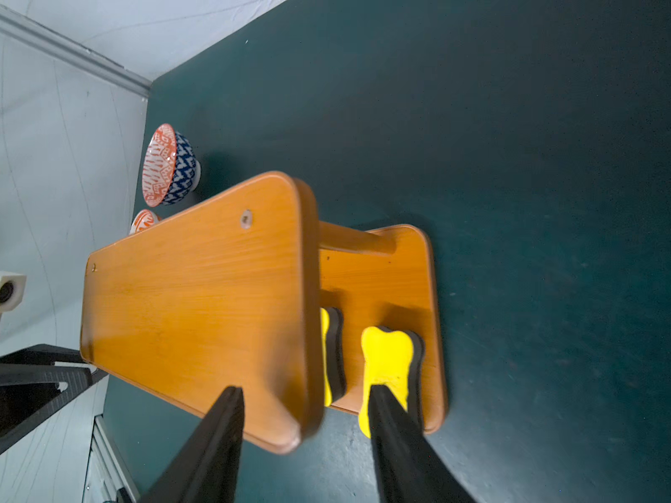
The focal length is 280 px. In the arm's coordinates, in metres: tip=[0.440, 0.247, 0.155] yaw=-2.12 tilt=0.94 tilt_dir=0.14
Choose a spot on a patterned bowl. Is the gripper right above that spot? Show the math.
Patterned bowl: pixel (179, 179)
Where the gripper would land: (309, 410)
Error right in the picture ~ -0.307 m
Error up in the picture ~ 0.201 m
Picture right, in the arm's axes = (cos(yaw), sin(yaw)) = (cos(-2.12), sin(-2.12)) = (-0.522, -0.853)
Picture up, in the arm's axes = (-sin(yaw), cos(yaw)) = (0.853, -0.522)
Move = error right * picture right + error up * picture up = -0.307 * (-0.522, -0.853) + 0.201 * (0.853, -0.522) = (0.332, 0.157) m
New position = tip + move = (0.440, 0.247) + (0.332, 0.157) = (0.772, 0.404) m
Length of the move = sqrt(0.332**2 + 0.157**2) = 0.367 m
Lined up (within 0.02 m)? 0.367 >= 0.02, so no
